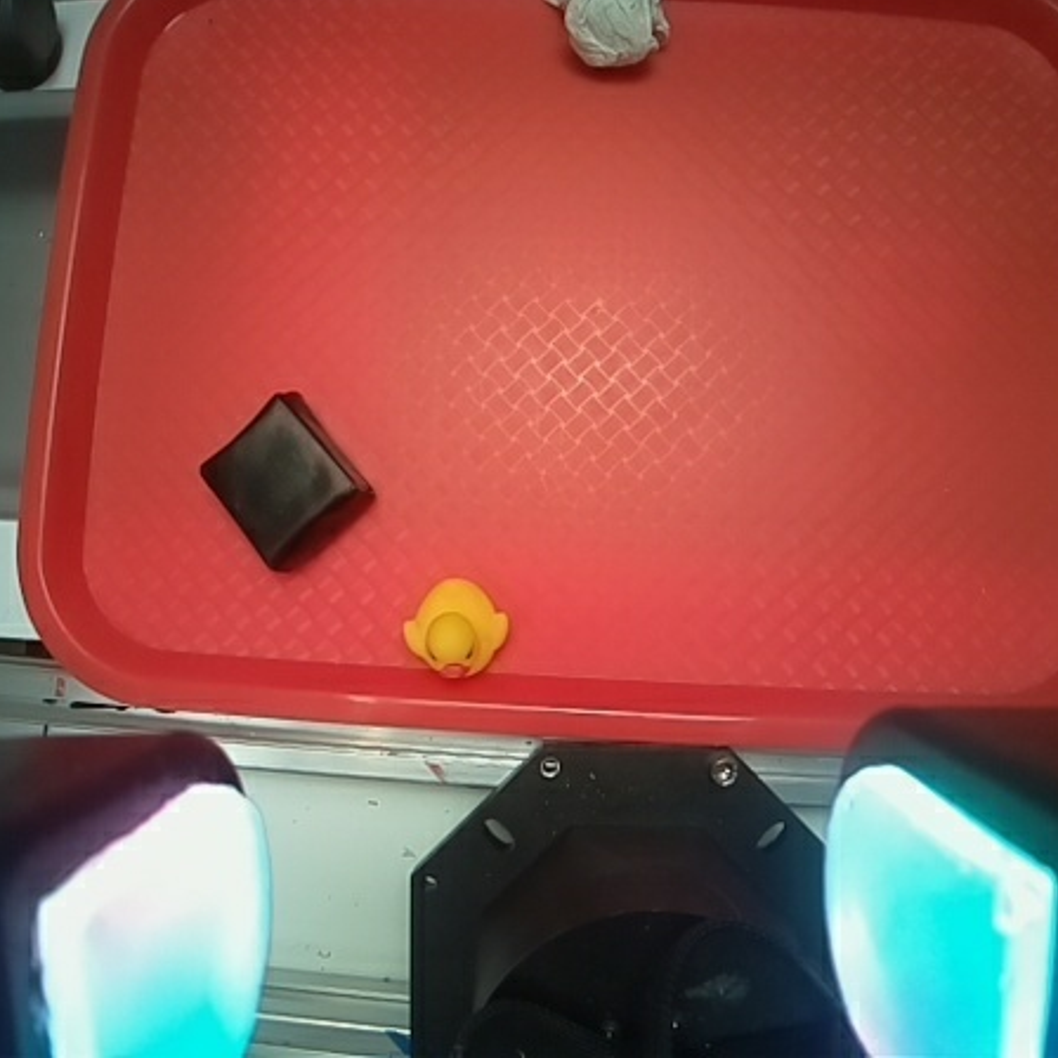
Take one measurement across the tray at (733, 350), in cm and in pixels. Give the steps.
Physical size ≈ 23.4 cm
Edges: (581, 735), (613, 75)
Apparent size = √((613 - 581)² + (735 - 75)²) = 661 px
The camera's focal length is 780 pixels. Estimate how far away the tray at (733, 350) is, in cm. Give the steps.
Depth = focal length · physical size / apparent size = 780 · 23.4 / 661 = 27.6 cm
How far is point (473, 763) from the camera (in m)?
0.260
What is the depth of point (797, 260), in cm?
27.4
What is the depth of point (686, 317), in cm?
27.3
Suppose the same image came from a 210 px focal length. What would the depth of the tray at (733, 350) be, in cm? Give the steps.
Depth = focal length · physical size / apparent size = 210 · 23.4 / 661 = 7.4 cm
